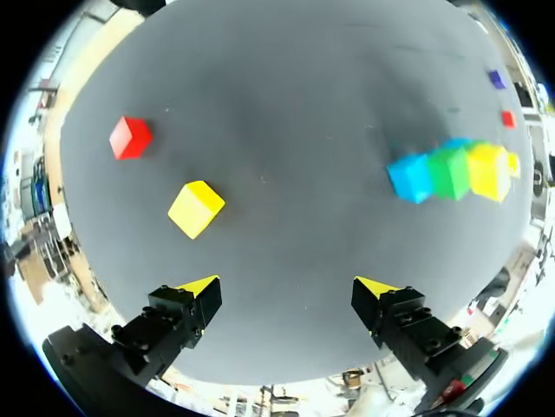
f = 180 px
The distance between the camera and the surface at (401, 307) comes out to 6 centimeters.
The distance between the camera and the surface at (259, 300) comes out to 18 centimeters.
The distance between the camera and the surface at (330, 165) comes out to 14 centimeters.
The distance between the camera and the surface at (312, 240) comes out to 16 centimeters.
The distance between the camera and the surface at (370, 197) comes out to 15 centimeters.
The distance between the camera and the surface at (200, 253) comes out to 16 centimeters.
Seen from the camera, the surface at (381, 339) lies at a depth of 6 centimeters.
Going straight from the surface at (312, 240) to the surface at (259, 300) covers 9 centimeters.
